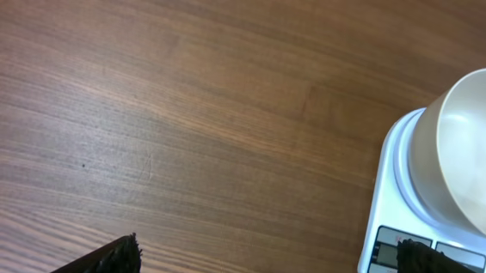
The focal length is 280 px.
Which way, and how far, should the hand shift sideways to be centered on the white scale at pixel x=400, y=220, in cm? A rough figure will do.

right 14 centimeters

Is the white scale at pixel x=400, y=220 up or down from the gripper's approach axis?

down

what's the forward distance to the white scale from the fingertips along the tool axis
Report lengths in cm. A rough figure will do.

roughly 17 centimeters

